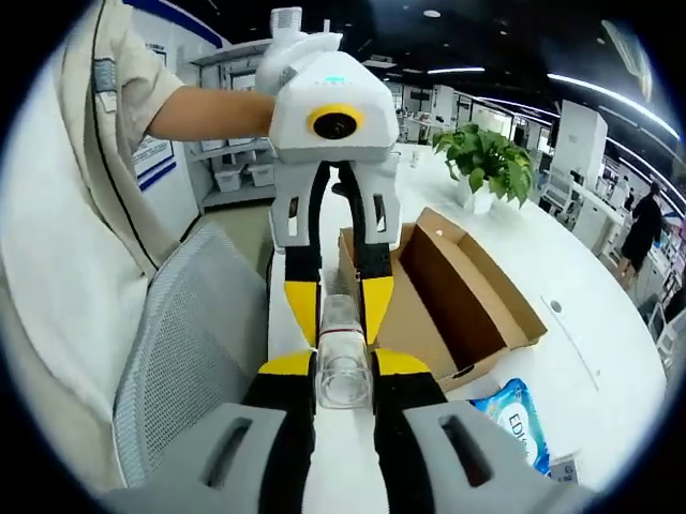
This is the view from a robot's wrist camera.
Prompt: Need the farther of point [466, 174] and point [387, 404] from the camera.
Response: point [466, 174]

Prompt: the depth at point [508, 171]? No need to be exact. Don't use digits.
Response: forty-nine centimetres

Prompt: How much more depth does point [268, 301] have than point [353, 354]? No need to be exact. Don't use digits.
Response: twenty-eight centimetres

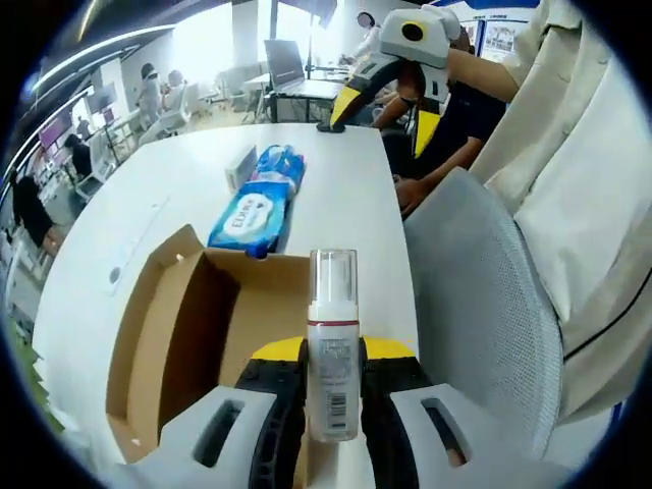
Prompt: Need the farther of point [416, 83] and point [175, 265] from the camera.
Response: point [175, 265]

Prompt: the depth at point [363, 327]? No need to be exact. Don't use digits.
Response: twenty-eight centimetres

